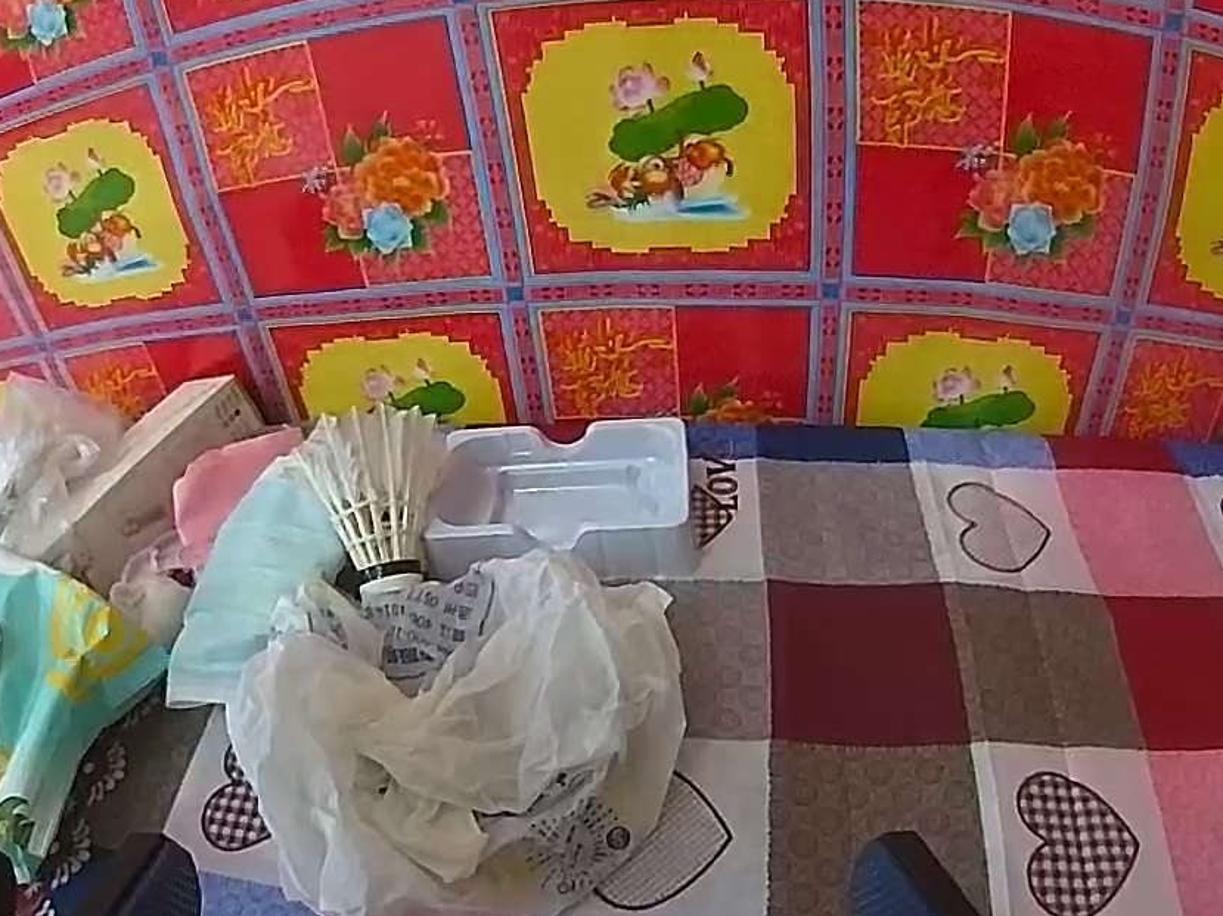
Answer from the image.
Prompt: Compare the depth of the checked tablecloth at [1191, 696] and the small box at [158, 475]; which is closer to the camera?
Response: That's the checked tablecloth.

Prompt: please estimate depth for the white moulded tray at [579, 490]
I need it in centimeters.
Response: 41.7 centimeters.

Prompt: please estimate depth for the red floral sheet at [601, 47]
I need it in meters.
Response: The depth is 0.320 meters.

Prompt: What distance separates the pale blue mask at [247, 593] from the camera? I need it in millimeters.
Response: It's roughly 352 millimeters from the lens.

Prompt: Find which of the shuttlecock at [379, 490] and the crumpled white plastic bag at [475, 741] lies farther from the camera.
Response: The shuttlecock lies farther out.

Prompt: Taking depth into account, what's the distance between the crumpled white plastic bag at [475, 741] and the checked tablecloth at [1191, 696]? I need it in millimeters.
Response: approx 275 millimeters

